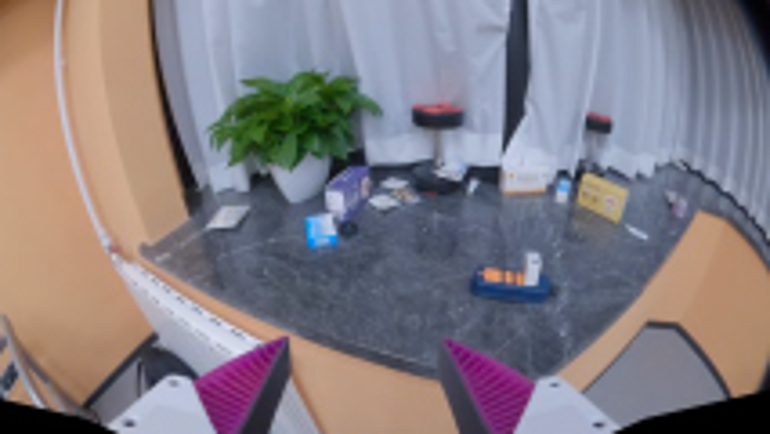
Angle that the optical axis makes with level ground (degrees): 31°
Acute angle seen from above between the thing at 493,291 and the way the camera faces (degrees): 73°
